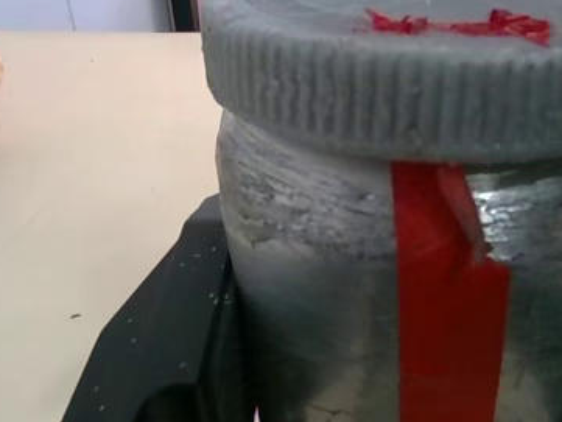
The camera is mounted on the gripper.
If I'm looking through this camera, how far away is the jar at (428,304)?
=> Close to 5.6cm.
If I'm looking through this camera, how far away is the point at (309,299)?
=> Close to 6.1cm.
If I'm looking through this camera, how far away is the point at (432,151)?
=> Close to 5.2cm.
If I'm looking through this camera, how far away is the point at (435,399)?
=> Close to 6.1cm.
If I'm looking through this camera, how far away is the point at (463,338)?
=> Close to 5.7cm.
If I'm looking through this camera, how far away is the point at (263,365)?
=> Close to 7.2cm.
